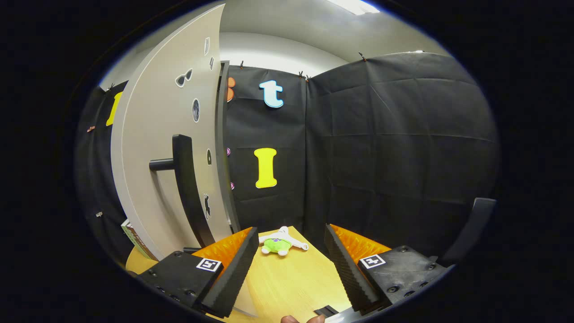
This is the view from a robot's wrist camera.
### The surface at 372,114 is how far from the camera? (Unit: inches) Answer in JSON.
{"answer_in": 29.0}

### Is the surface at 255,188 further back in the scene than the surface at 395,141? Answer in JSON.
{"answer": true}

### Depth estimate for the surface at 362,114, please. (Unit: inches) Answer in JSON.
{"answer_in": 31.7}

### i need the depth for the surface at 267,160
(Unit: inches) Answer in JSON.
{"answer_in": 46.5}

